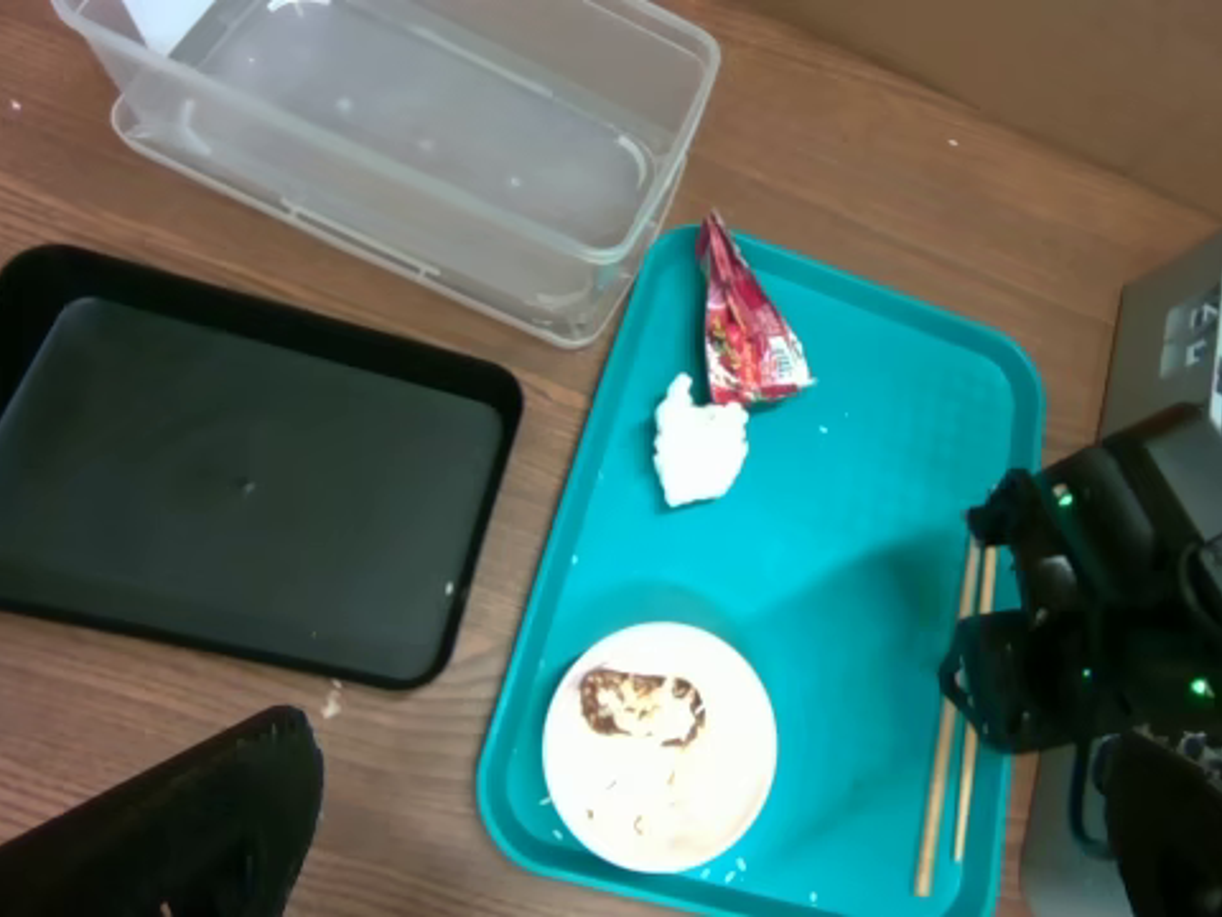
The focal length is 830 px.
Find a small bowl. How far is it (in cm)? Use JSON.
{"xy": [604, 767], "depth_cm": 43.3}
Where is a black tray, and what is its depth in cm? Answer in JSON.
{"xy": [202, 462], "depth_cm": 44.6}
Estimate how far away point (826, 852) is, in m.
0.469
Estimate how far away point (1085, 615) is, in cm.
36.4
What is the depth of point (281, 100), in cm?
52.6
